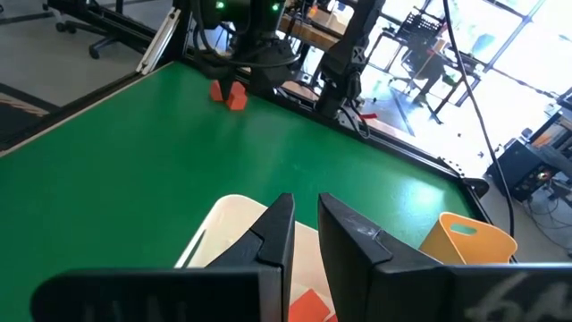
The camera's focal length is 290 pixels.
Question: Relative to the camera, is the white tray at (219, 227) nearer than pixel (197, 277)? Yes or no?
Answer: no

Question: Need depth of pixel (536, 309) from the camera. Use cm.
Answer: Approximately 3.6 cm.

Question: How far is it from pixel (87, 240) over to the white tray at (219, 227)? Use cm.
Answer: Close to 12.2 cm.

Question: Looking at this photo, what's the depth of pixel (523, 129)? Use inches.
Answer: I'd estimate 139.2 in.

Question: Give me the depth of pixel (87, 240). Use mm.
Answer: The depth is 270 mm.

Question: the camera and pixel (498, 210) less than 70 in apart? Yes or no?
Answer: no

